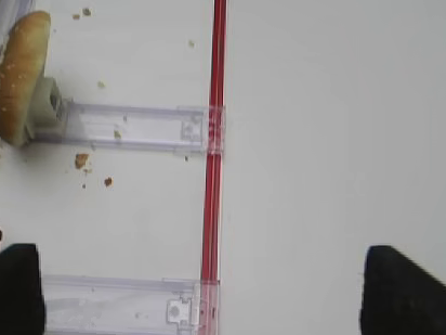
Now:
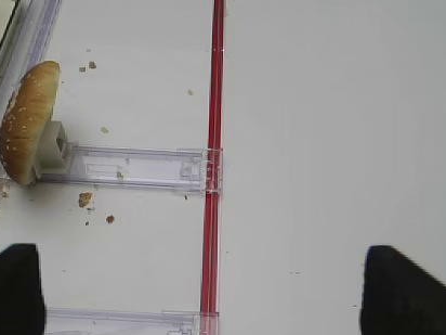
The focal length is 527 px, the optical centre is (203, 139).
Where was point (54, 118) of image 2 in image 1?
[46, 74]
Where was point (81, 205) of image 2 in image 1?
[78, 166]
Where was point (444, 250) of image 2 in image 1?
out of view
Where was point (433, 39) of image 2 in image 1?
out of view
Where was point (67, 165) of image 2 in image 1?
[62, 123]
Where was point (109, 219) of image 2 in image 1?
[107, 182]
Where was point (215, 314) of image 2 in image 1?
[216, 282]
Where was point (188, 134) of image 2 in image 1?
[189, 90]
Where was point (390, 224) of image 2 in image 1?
[399, 189]
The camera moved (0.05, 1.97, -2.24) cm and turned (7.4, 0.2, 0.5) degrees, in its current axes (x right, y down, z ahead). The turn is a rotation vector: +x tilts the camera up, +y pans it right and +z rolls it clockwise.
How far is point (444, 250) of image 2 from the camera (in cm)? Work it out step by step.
Same point in image 1: out of view, so can't triangulate
Estimated depth ≈ 37.9 cm
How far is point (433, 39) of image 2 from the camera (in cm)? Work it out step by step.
Same point in image 1: out of view, so can't triangulate
Estimated depth ≈ 51.5 cm
